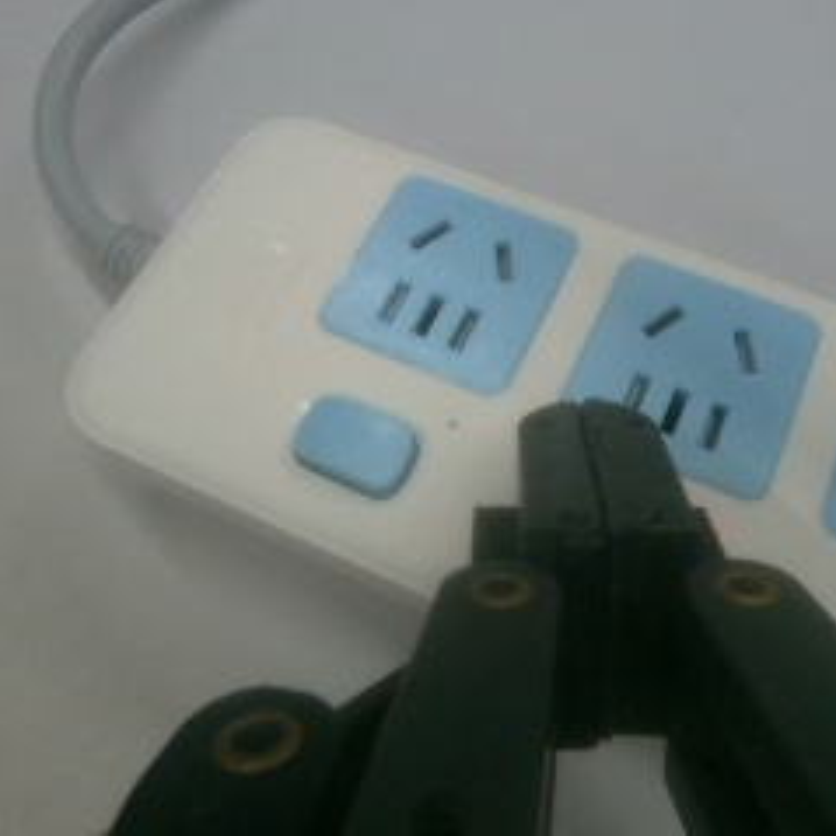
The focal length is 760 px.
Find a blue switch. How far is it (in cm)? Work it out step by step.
Position in the image: (358, 445)
Endpoints: (302, 418), (408, 471)
Size in the image = √((408 - 302)² + (471 - 418)²) = 119 px
Real size ≈ 1.9 cm
Distance from the camera = focal length × real size / size in the image = 760 × 1.9 / 119 = 12.1 cm
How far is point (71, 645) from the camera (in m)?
0.135
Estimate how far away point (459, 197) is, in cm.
13.4
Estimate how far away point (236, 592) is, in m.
0.138
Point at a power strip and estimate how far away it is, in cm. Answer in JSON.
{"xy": [372, 302], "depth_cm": 12.6}
